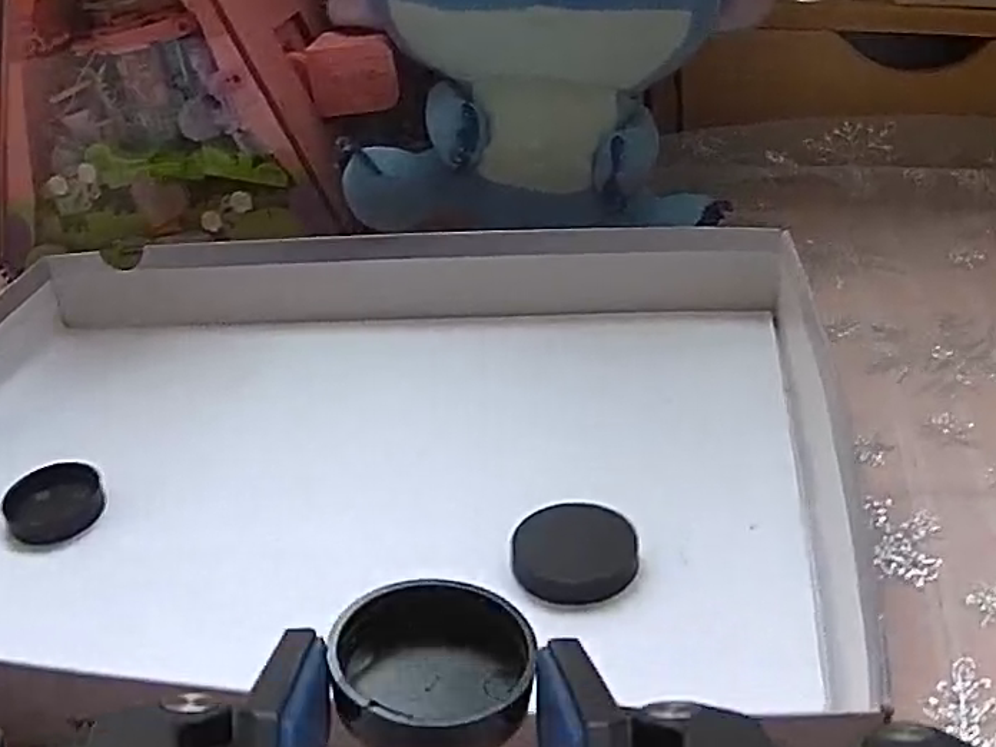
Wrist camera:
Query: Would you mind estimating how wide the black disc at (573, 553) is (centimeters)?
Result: 3.3 cm
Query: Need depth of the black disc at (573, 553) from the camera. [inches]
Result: 10.6 in
